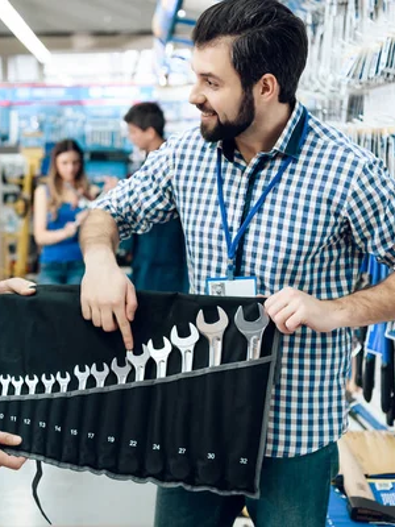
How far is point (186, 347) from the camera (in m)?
1.502
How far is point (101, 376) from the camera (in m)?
1.565
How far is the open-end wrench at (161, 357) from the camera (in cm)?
151.8
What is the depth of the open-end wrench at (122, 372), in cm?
155.1
